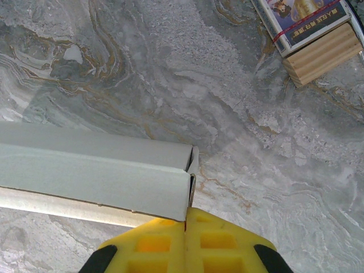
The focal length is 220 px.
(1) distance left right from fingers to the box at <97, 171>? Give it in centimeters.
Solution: 4.0cm left, roughly.
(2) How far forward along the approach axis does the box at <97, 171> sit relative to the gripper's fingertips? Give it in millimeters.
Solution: Around 15mm to go.
